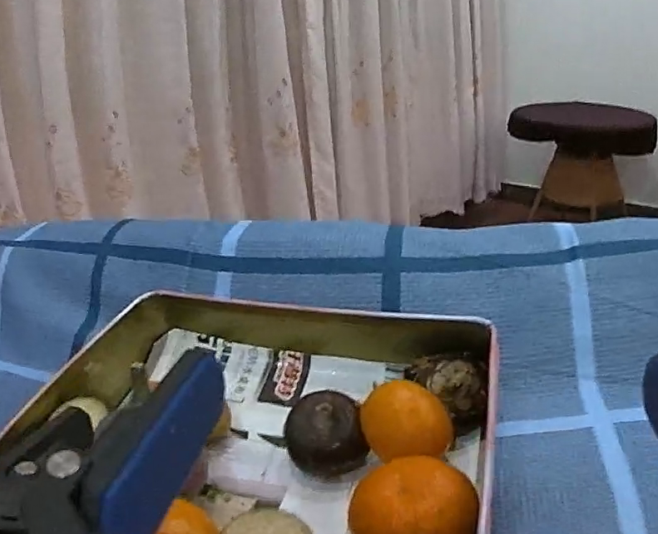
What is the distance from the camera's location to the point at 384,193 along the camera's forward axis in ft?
6.148

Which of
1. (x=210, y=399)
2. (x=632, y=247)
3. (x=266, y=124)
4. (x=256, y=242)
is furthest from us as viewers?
(x=266, y=124)

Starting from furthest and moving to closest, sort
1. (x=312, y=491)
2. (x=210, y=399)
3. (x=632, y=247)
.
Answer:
(x=632, y=247) > (x=312, y=491) > (x=210, y=399)

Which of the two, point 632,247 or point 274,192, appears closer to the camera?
point 632,247

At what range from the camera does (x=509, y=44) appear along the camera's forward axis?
223.6 cm

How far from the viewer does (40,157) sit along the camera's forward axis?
95.8 cm

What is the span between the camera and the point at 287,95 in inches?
52.92

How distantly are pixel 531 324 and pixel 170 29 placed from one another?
3.701ft

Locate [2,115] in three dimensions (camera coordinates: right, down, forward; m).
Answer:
(-0.690, -0.277, 0.862)

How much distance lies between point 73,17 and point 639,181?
7.804 ft

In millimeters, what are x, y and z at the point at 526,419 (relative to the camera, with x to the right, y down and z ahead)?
(95, 78, 232)

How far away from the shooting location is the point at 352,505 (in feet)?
0.567

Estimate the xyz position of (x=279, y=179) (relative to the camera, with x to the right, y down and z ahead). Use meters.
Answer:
(-0.144, -0.243, 1.430)

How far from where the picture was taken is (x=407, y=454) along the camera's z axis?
0.195 metres

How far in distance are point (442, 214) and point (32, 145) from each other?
1754mm

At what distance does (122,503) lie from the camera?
7.3 cm

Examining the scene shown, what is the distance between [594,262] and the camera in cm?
26.1

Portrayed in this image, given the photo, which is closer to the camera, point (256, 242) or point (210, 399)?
point (210, 399)

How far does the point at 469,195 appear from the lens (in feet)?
7.756

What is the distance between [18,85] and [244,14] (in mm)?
640

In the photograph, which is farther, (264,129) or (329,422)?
(264,129)

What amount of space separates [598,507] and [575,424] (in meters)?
0.054

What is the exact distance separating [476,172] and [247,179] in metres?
1.321
